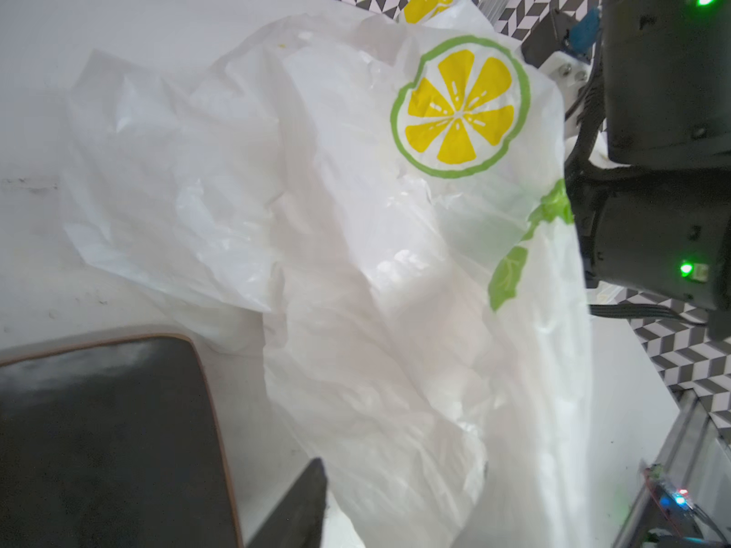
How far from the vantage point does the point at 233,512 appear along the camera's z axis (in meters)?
0.154

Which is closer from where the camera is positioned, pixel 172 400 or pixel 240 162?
pixel 240 162

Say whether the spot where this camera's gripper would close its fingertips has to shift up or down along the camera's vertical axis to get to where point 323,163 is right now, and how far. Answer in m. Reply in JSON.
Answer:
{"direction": "up", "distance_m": 0.093}

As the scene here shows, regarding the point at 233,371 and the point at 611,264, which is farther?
the point at 233,371

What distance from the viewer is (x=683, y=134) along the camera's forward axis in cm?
10.2

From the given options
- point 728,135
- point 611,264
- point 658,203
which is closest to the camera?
point 728,135

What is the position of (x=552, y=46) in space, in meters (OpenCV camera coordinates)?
(0.117, -0.133, 0.191)

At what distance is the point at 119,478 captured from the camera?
14.8cm

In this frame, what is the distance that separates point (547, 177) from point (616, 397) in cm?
40.6

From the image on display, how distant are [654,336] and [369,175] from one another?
620 millimetres

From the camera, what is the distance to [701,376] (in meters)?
0.427

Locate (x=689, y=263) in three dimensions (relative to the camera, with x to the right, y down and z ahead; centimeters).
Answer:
(12.8, -0.5, 11.0)

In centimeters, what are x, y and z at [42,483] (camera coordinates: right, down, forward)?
(-13.8, 8.4, 14.0)

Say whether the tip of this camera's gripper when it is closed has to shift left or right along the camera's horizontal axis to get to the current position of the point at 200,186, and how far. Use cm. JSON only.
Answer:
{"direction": "left", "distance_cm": 7.1}

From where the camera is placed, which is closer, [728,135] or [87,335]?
[728,135]

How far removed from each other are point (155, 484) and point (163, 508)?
1.1cm

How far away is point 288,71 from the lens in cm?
12.0

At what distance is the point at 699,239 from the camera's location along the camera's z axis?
4.19 inches

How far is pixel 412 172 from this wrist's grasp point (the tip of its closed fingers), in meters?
0.093

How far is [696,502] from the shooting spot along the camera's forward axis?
31.6 centimetres

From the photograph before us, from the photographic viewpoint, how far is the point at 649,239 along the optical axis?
120mm

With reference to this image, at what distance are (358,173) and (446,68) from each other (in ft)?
0.151

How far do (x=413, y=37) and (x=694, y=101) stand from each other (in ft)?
0.321

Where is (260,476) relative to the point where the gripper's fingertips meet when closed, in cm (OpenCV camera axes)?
(-7.0, 5.5, 9.1)

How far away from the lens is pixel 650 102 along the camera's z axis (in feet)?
0.350

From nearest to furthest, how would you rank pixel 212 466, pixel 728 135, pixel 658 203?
pixel 728 135, pixel 658 203, pixel 212 466

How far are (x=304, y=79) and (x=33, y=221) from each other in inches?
7.26
